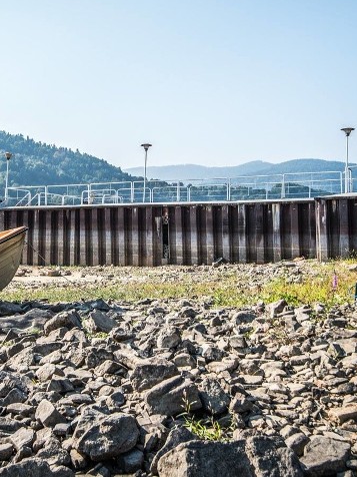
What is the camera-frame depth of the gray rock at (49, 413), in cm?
573.4
